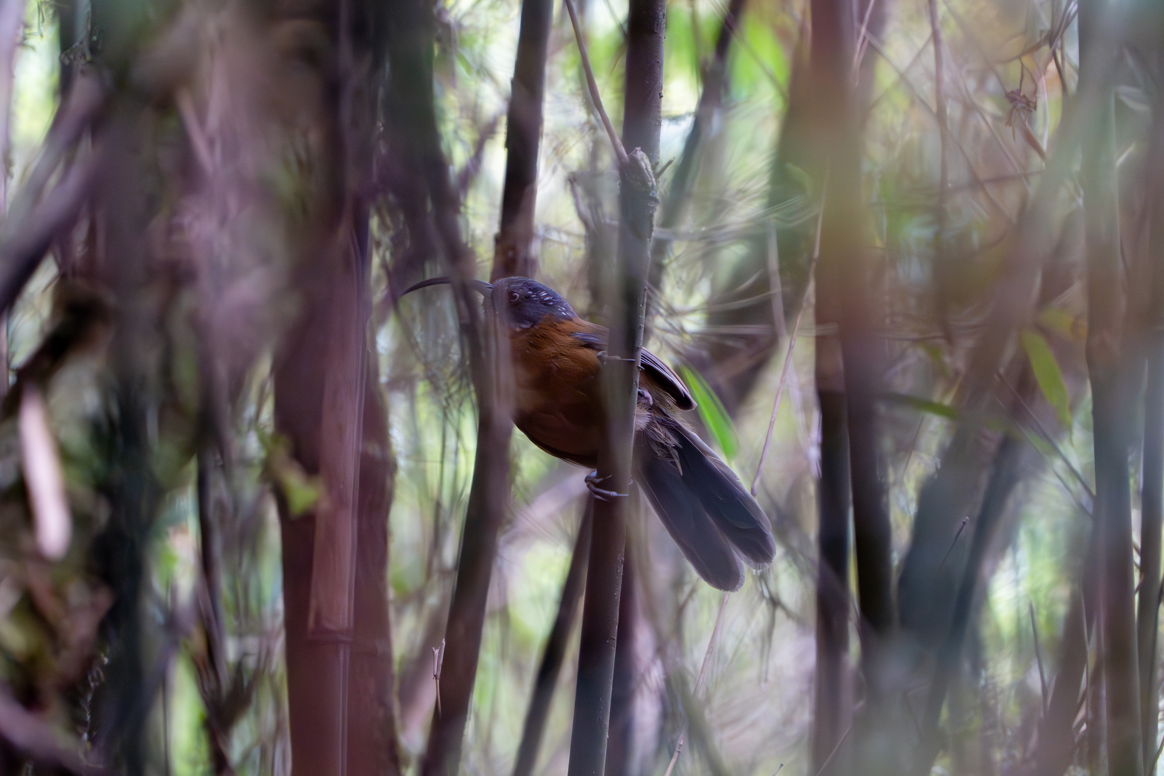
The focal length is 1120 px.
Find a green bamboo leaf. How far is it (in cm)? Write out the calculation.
Location: (1048, 375)
Edge pixels: (1028, 329), (1070, 429)
Span in pixels = sqrt((1070 - 1028)**2 + (429 - 329)**2) = 108 px
True span ~ 5.8 cm
Depth = focal length * true span / span in pixels = 1120 * 5.8 / 108 = 60.1 cm
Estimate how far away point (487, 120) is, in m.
0.641
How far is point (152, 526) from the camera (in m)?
0.599
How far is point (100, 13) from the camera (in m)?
0.590
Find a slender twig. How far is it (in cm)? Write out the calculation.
Location: (789, 348)
Edge pixels: (754, 494), (827, 169)
Span in pixels = sqrt((827 - 754)**2 + (494 - 169)**2) = 333 px
True span ~ 19.1 cm
Depth = focal length * true span / span in pixels = 1120 * 19.1 / 333 = 64.2 cm
